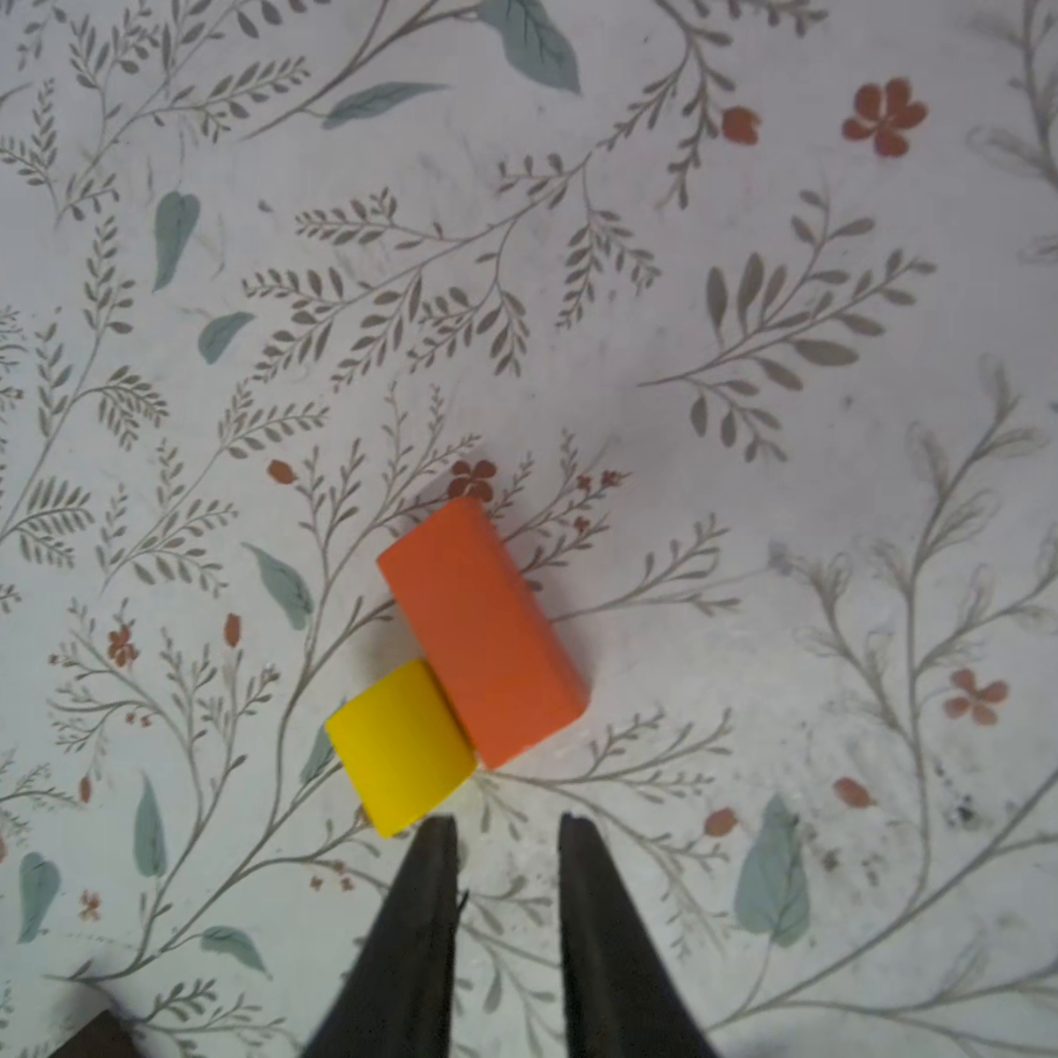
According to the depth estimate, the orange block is 14.4 cm from the camera.
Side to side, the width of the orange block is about 3.0 cm.
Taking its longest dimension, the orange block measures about 5.8 cm.
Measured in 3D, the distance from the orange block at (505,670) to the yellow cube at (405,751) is 3.0 cm.
